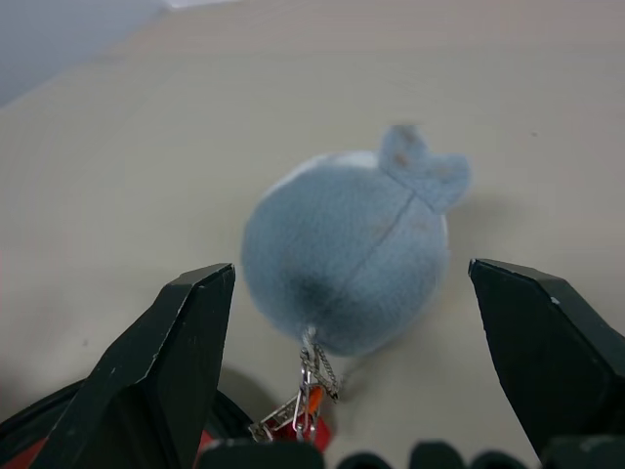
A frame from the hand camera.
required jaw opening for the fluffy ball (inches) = 2.7
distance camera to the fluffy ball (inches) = 4.9
